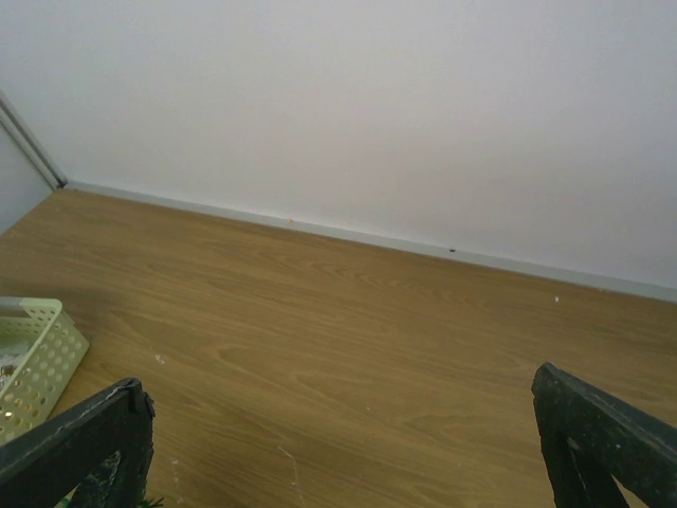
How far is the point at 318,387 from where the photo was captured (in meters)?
0.48

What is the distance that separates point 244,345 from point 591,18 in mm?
496

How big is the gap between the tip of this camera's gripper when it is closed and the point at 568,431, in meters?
0.05

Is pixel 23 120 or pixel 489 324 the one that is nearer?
pixel 489 324

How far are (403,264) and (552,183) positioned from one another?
0.706 feet

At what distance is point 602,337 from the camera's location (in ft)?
1.57

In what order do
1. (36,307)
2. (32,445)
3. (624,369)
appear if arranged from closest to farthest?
(32,445) → (624,369) → (36,307)

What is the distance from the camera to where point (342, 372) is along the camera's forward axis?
488mm

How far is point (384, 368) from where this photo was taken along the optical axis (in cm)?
48.4

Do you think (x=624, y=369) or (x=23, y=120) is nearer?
(x=624, y=369)

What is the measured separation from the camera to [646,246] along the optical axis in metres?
0.49

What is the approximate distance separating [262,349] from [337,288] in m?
0.13

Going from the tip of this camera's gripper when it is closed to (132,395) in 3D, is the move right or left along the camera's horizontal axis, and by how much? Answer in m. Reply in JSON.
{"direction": "left", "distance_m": 0.045}

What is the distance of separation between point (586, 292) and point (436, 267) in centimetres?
19.0

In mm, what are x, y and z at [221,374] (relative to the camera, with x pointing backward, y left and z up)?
(-505, 145, -145)

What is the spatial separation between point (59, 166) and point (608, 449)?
101.2 cm

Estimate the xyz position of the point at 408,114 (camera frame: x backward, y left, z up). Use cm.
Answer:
(-47.9, -8.0, 16.3)

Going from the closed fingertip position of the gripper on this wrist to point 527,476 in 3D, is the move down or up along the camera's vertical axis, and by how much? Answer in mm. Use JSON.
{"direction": "down", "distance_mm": 179}

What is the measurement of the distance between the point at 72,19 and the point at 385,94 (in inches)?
17.27

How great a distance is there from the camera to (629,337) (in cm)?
47.5

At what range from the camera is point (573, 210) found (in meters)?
0.49

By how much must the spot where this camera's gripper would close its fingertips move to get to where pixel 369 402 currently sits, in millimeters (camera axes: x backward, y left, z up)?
(-363, -32, -130)

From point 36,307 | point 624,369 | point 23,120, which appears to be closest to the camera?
point 624,369

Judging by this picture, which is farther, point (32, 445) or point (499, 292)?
point (499, 292)

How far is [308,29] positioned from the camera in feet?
1.46

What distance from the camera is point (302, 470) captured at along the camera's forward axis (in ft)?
1.38

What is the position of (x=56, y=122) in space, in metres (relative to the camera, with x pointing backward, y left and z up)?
(-0.733, 0.508, 0.239)
